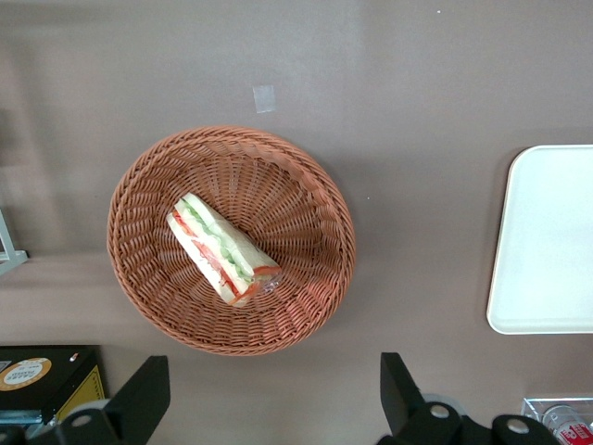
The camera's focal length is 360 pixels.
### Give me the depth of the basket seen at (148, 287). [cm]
It's roughly 46.6 centimetres from the lens.

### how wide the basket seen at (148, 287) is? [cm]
29.3 centimetres, roughly.

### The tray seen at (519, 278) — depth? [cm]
Maybe 49.2 centimetres.

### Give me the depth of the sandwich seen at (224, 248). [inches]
Looks like 15.2 inches.

